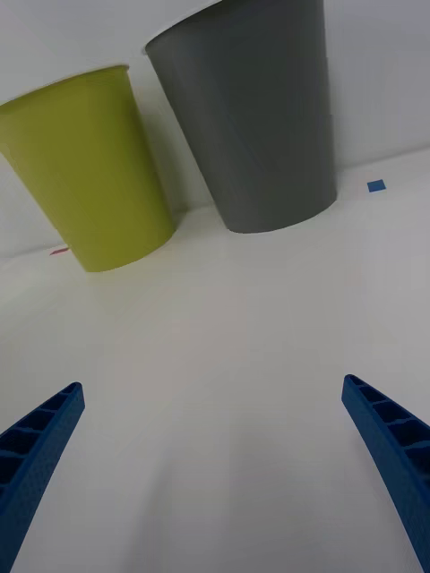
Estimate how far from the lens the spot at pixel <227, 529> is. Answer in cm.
About 15.7 centimeters.

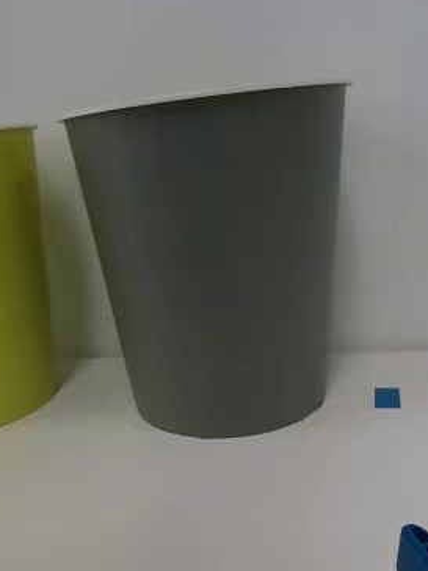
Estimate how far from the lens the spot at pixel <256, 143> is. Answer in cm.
About 37.4 centimeters.

